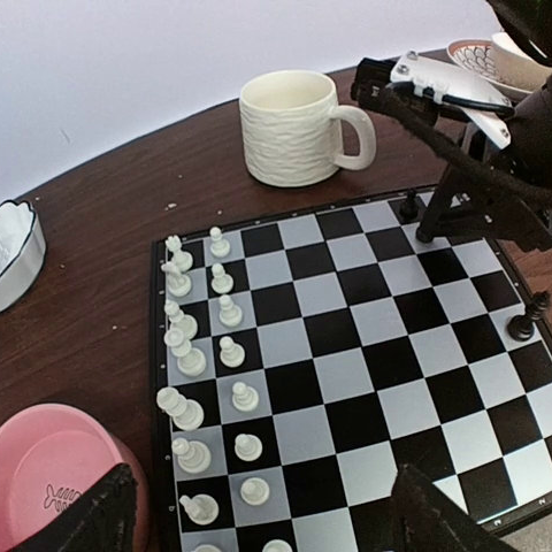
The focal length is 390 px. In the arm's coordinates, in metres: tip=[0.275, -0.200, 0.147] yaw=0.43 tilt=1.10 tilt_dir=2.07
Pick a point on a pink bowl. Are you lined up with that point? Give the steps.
Pink bowl: at (45, 476)
Spot straight below the gripper: (294, 518)
Offset right in the image ≈ -0.172 m
Offset up in the image ≈ 0.015 m
Image right, in the arm's axes = (cos(yaw), sin(yaw)) = (cos(0.43), sin(0.43)) = (0.909, 0.417)
Image up, in the arm's axes = (-sin(yaw), cos(yaw)) = (-0.417, 0.909)
Move = offset right × image right + offset up × image up = -0.172 × (0.909, 0.417) + 0.015 × (-0.417, 0.909) = (-0.163, -0.058) m
Target = tip + move = (0.275, -0.200) + (-0.163, -0.058) = (0.112, -0.258) m
Distance to move = √((-0.163)² + (-0.058)²) = 0.173 m
Lined up (within 0.02 m)? 0.173 ≥ 0.02, so no
